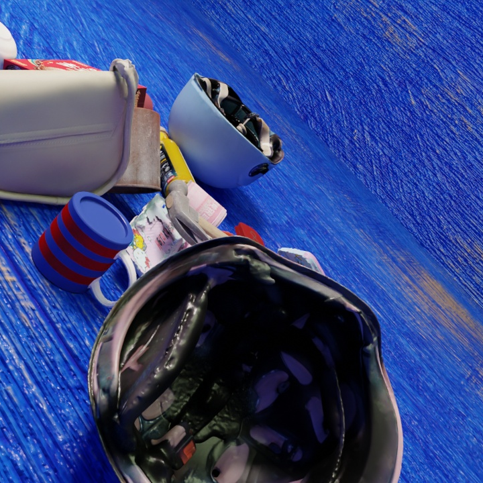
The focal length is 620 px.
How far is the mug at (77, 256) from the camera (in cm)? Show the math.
Edges: (54, 218), (135, 281)
Real span ~ 10.6 cm
Span in the image = sqrt((135 - 54)**2 + (281 - 218)**2) = 103 px
Distance = focal length * real span / span in the image = 620 * 10.6 / 103 = 63.8 cm
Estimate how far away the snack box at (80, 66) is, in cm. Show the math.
Edges: (4, 59), (152, 101)
Real span ~ 22.1 cm
Span in the image = sqrt((152 - 4)**2 + (101 - 59)**2) = 154 px
Distance = focal length * real span / span in the image = 620 * 22.1 / 154 = 89.0 cm
